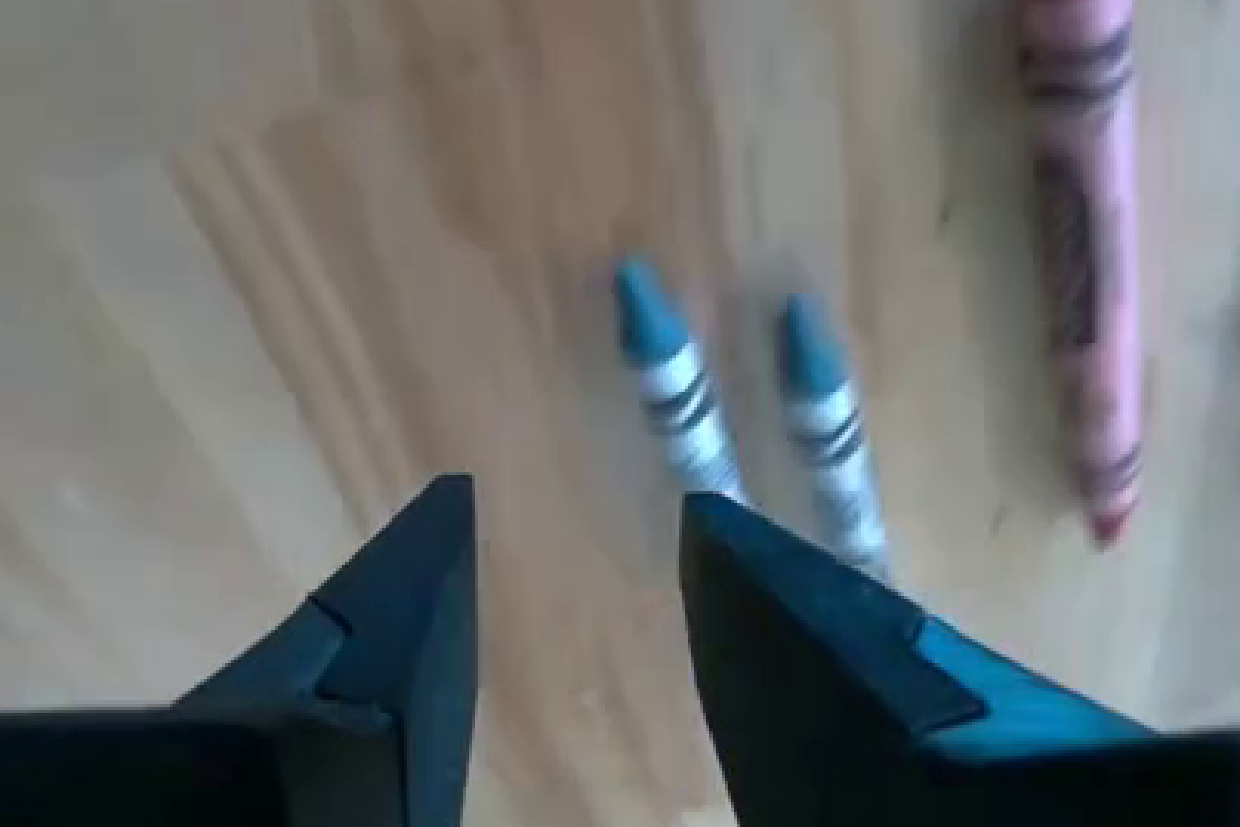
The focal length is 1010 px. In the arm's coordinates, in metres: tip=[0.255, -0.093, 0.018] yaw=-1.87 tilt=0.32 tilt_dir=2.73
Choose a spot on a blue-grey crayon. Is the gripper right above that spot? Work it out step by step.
Blue-grey crayon: at (670, 374)
Where the gripper would land: (597, 366)
Error right in the picture ~ 0.009 m
Error up in the picture ~ 0.001 m
Picture right, in the arm's axes = (cos(yaw), sin(yaw)) = (cos(-1.87), sin(-1.87)) = (-0.295, -0.956)
Picture up, in the arm's axes = (-sin(yaw), cos(yaw)) = (0.956, -0.295)
Move = error right * picture right + error up * picture up = 0.009 * (-0.295, -0.956) + 0.001 * (0.956, -0.295) = (-0.002, -0.009) m
Target = tip + move = (0.255, -0.093) + (-0.002, -0.009) = (0.253, -0.102) m
Distance to move = sqrt((-0.002)**2 + (-0.009)**2) = 0.009 m
Lined up (within 0.02 m)? 0.009 < 0.02, so yes
